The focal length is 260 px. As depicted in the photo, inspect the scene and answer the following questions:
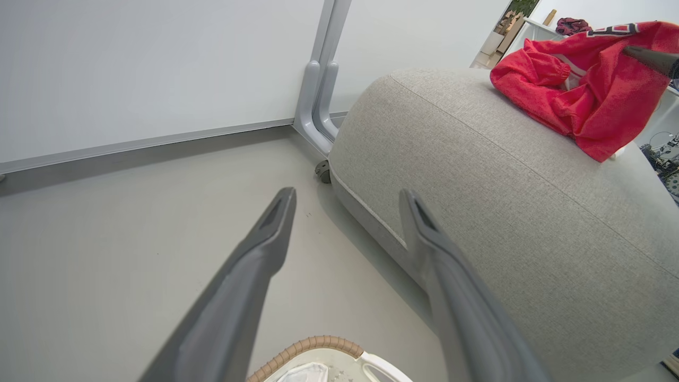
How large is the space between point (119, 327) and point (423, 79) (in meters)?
0.610

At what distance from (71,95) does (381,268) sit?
651 millimetres

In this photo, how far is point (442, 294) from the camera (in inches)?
2.74

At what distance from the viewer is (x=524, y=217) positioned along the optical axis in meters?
0.333

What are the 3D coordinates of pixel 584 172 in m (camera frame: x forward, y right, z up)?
(0.335, 0.327, 0.039)

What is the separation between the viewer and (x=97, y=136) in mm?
466

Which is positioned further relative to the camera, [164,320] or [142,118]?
[142,118]

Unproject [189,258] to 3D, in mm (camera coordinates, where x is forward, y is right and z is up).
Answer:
(453, -272, -103)

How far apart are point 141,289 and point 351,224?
1.403 ft

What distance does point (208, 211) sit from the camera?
0.535 metres

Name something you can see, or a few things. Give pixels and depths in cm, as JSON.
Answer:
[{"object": "seat", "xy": [504, 212], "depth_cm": 34.5}, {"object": "clothing", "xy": [589, 101], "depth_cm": 36.7}]

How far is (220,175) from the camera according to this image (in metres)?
0.614

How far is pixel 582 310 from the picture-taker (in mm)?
304

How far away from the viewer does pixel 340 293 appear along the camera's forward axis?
50.2 centimetres

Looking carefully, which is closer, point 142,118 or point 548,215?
point 548,215

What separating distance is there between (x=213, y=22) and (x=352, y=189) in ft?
1.332

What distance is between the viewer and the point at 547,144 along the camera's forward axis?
1.184 ft

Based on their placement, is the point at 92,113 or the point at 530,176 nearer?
the point at 530,176
